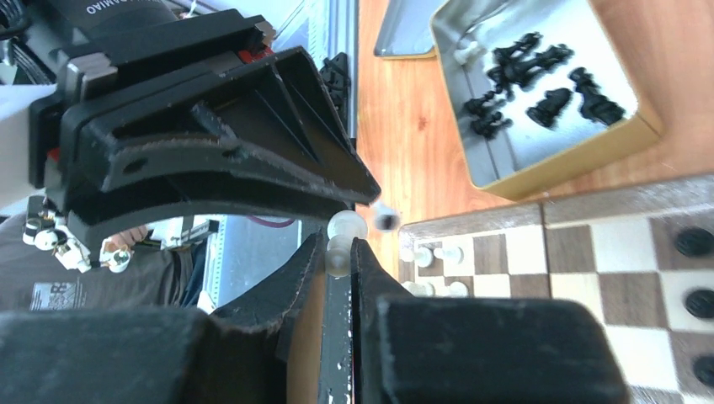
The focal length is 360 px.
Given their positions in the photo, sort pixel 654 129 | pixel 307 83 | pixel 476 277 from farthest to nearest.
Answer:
1. pixel 476 277
2. pixel 654 129
3. pixel 307 83

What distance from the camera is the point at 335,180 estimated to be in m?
0.166

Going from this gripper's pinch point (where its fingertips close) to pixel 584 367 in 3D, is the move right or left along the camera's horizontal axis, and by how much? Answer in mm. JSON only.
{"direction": "right", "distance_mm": 26}

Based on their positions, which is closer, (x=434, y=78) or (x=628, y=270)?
(x=628, y=270)

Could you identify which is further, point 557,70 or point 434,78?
point 434,78

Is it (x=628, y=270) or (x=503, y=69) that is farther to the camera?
(x=503, y=69)

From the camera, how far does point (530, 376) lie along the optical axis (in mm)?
30

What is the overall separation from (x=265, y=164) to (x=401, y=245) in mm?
241

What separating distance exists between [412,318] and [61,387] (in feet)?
0.099

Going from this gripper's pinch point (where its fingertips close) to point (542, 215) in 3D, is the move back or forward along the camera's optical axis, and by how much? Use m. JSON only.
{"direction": "forward", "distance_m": 0.105}

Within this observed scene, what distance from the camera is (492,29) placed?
1.136ft

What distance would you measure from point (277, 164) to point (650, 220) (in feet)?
0.696

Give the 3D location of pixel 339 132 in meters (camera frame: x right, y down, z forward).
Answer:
(-0.007, -0.033, 0.177)

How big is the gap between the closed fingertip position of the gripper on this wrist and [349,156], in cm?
5.0

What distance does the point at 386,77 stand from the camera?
467mm

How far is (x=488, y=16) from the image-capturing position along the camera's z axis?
1.157 feet

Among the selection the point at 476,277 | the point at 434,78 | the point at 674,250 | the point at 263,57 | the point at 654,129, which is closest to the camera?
the point at 263,57

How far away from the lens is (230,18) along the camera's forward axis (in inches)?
5.70

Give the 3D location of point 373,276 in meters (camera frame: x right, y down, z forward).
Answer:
(0.005, 0.021, 0.097)

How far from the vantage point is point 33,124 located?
103 mm

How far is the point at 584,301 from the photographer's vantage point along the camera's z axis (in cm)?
22.4

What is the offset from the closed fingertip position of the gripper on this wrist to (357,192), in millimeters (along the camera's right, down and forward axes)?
(8, -22, 24)

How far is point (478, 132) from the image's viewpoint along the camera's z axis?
1.066ft

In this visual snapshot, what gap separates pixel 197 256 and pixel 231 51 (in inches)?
40.95

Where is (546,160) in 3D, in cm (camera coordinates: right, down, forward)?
(12.7, -2.6, 23.5)

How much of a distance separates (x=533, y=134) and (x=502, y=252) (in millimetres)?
103

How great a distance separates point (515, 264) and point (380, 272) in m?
0.198
